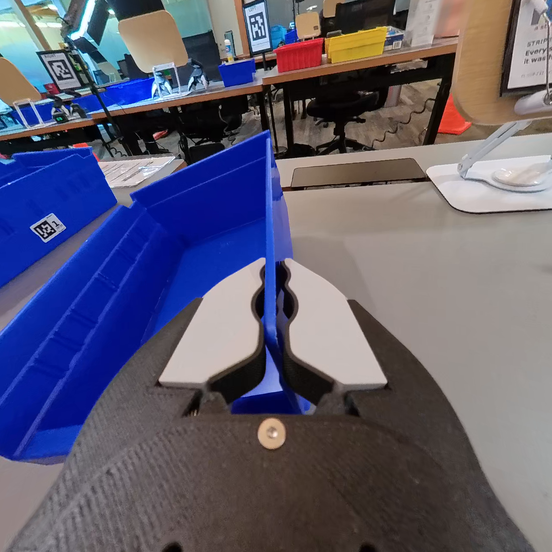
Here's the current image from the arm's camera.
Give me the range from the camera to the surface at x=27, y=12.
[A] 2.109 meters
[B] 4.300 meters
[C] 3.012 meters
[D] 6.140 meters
B
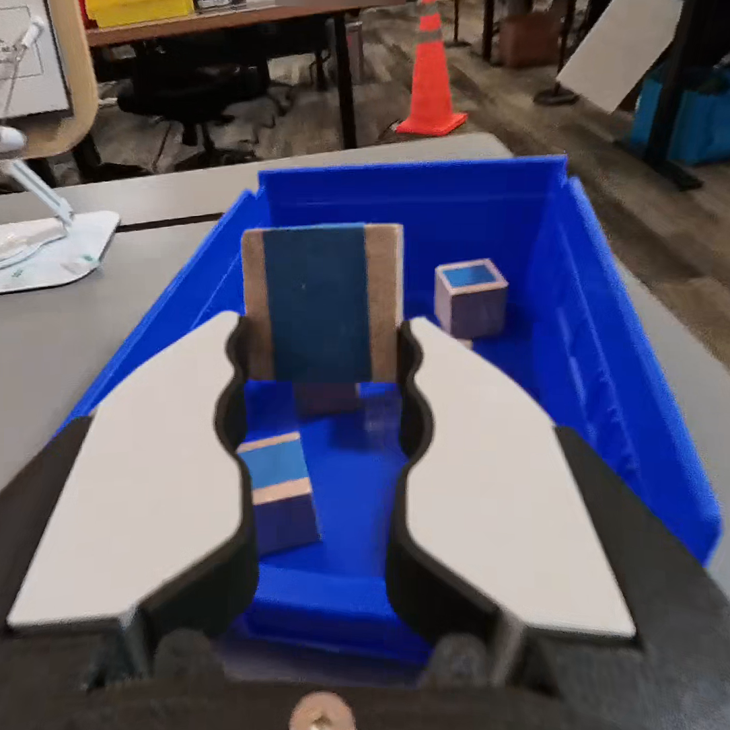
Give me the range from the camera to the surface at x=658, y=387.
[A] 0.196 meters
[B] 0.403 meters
A
